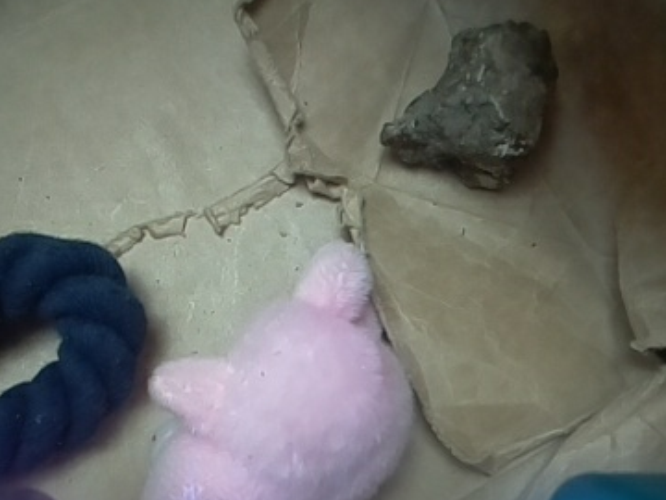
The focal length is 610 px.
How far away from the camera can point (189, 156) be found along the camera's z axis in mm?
146

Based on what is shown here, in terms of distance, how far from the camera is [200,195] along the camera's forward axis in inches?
5.70

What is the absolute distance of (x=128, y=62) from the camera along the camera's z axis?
14.9cm

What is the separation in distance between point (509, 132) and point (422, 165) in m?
0.026

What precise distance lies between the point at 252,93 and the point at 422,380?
0.080 metres

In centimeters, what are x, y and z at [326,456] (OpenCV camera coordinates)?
(-0.1, 3.6, 10.4)

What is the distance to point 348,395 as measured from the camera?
0.350 feet

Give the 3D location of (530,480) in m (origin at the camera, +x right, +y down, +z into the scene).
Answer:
(0.045, 0.052, 0.136)

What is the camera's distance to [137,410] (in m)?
0.130

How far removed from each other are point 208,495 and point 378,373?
3.7 cm

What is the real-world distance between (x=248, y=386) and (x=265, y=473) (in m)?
0.015

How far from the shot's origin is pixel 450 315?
140 mm

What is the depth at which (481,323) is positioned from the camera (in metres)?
0.141

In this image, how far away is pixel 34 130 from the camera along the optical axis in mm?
142

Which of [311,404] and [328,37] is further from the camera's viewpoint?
[328,37]

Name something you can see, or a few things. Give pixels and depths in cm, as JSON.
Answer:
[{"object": "pink bunny", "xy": [276, 456], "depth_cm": 10.2}, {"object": "brown paper liner", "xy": [8, 71], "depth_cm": 14.4}]

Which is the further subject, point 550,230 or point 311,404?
point 550,230
